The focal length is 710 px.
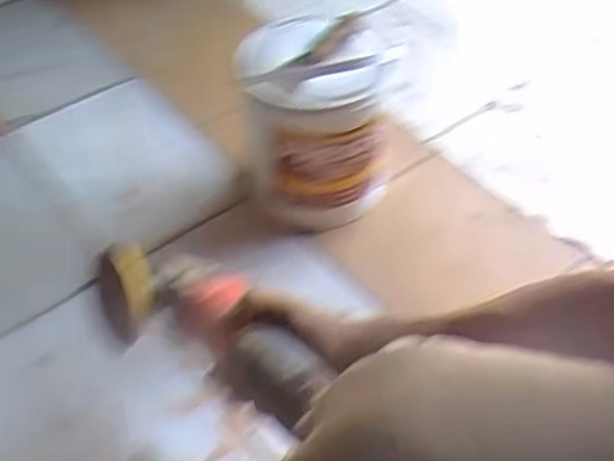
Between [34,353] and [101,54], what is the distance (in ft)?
1.462

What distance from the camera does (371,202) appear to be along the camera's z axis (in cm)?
87.6

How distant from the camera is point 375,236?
0.876m

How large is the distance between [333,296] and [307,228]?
0.102 meters

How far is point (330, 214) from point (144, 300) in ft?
0.954

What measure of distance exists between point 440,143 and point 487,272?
226mm

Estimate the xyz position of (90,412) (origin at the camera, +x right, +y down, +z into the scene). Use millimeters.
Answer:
(-216, 182, 717)

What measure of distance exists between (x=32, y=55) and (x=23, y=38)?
0.031 metres

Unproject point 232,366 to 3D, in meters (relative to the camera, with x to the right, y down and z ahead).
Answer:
(-0.059, 0.107, 0.563)

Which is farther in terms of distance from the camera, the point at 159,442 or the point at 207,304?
the point at 159,442

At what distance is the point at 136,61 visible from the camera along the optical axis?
39.81 inches

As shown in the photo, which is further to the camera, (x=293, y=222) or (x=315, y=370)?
(x=293, y=222)

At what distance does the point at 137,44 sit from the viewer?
39.03 inches

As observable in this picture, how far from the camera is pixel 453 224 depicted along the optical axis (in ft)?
2.927

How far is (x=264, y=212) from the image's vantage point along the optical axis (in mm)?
836

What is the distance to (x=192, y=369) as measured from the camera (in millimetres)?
739

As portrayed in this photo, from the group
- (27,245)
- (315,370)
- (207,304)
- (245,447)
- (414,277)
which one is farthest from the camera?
(27,245)

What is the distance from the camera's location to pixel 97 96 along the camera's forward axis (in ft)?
3.331

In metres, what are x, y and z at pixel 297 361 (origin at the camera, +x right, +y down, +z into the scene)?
(-0.007, 0.102, 0.556)

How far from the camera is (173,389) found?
2.388 feet

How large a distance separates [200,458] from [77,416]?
0.435 ft

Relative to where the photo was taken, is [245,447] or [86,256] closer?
[245,447]

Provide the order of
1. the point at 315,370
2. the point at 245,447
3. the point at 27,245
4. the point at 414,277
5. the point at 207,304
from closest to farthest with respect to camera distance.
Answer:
the point at 315,370, the point at 207,304, the point at 245,447, the point at 414,277, the point at 27,245
